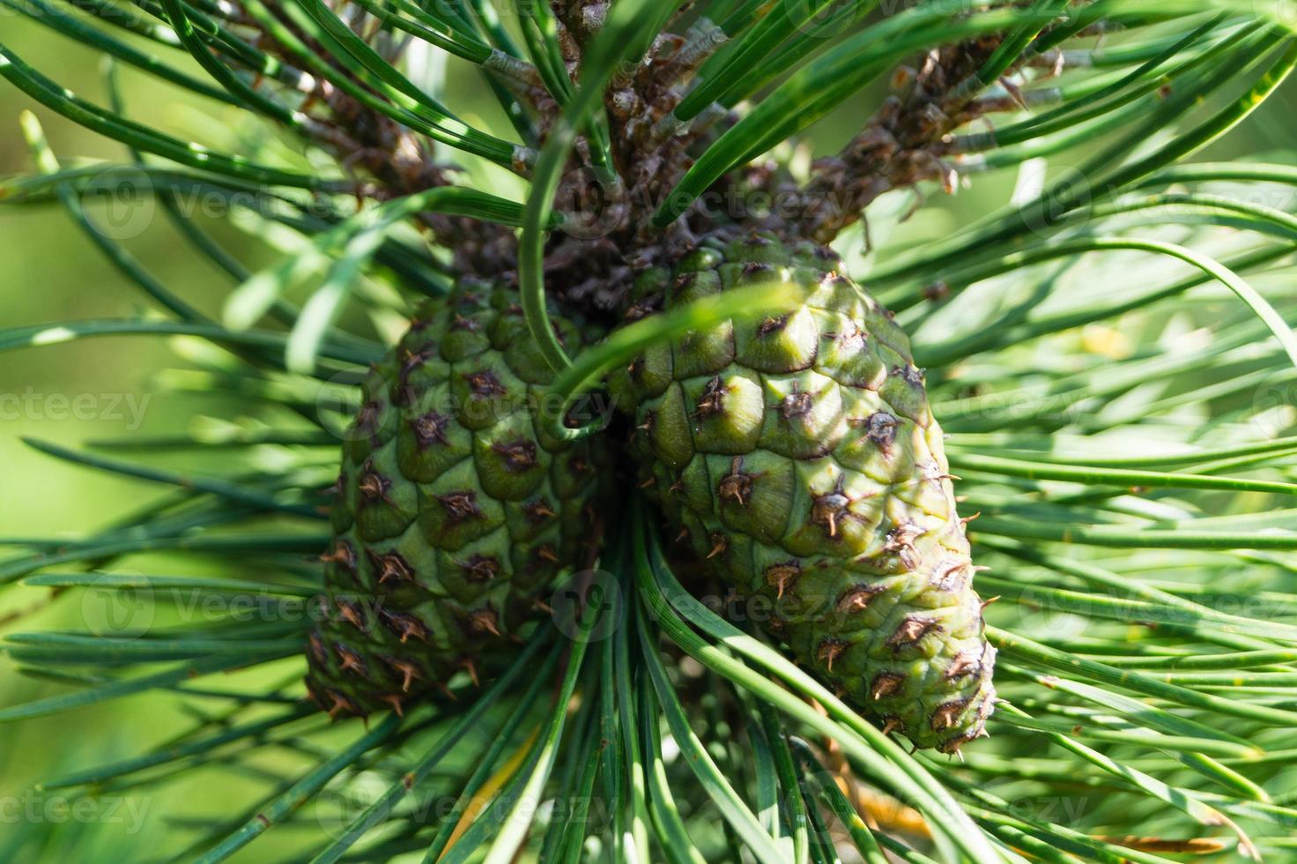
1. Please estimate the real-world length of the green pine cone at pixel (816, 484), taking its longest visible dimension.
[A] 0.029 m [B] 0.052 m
[B]
